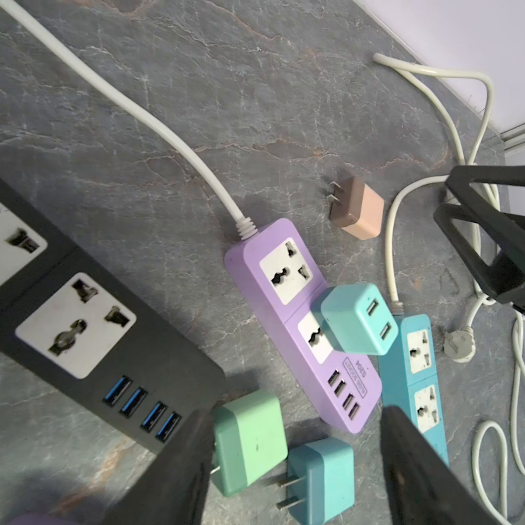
If the gripper moved left, as seen from its wrist camera, would that carry it toward the purple plastic power strip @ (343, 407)?

no

Which vertical edge of the frame is not the closest one to the purple plastic power strip, left or right?

left

